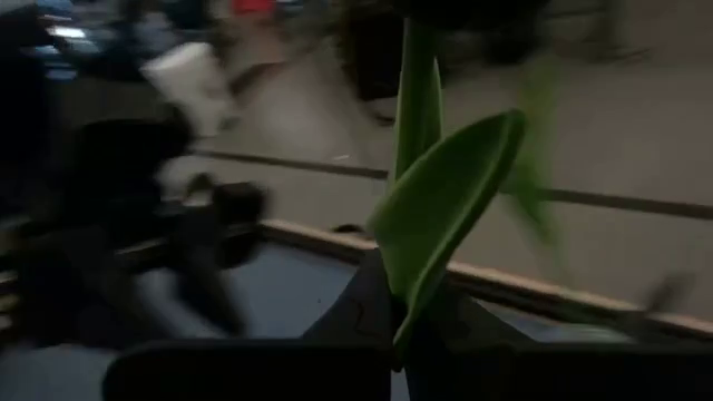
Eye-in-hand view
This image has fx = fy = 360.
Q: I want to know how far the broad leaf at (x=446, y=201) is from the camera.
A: 7.8 centimetres
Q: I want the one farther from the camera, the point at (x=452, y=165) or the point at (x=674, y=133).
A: The point at (x=674, y=133)
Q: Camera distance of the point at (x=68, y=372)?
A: 47.2 centimetres
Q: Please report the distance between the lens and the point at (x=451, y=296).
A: 7.3 centimetres
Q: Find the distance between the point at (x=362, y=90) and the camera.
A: 249.4 centimetres
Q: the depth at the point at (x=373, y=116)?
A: 243.4 centimetres
